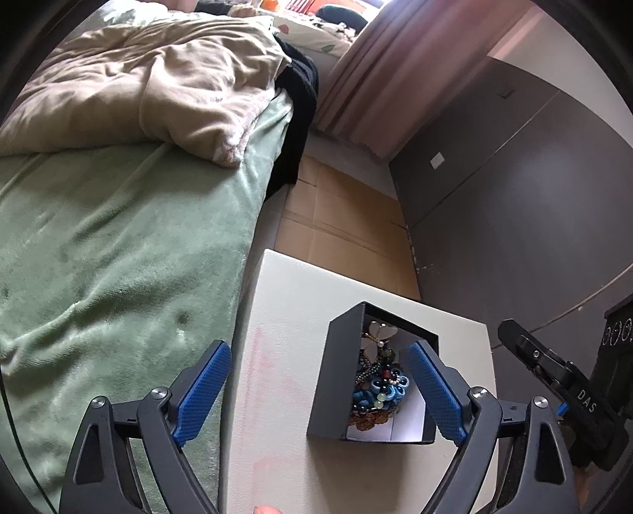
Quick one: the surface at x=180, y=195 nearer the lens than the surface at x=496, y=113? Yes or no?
Yes
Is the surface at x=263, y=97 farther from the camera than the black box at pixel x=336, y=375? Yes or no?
Yes
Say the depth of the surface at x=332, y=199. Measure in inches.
43.4
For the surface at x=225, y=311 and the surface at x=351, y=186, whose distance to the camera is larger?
surface at x=351, y=186
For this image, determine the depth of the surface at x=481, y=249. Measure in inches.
31.3
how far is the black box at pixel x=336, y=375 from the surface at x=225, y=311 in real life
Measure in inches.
4.4
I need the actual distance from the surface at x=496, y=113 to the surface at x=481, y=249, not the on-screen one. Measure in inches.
29.3
